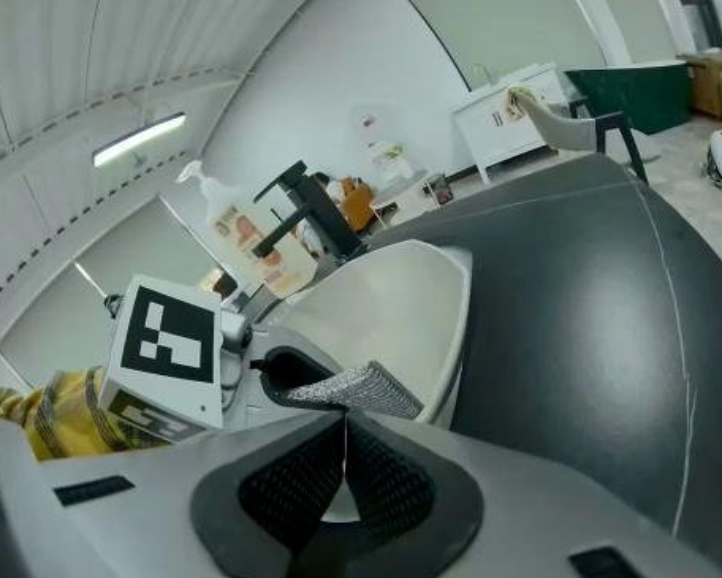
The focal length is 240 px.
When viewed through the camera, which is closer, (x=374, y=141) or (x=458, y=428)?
(x=458, y=428)

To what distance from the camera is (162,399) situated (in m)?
0.087

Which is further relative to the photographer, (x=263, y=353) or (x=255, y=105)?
(x=255, y=105)

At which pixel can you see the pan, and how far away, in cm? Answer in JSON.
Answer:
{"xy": [401, 306], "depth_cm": 32.3}

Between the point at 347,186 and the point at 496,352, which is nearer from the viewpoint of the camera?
the point at 496,352

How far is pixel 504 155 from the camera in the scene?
1.932m

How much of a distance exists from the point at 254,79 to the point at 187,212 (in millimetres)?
2359

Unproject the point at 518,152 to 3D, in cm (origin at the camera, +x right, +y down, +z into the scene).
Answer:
(148.5, -127.3, 186.7)

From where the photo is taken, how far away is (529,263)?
0.571 ft

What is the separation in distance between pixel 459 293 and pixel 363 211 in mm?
2873

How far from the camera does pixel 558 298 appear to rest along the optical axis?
0.450ft

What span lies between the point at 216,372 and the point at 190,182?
15.720 ft

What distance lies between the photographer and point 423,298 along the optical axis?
285 mm

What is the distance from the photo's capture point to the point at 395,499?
65mm

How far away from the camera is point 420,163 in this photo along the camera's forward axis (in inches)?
102.27

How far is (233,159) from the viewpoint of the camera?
3.310 metres

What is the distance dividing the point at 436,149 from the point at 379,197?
95.0 centimetres

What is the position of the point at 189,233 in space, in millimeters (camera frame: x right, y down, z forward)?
(-2888, -954, 3440)
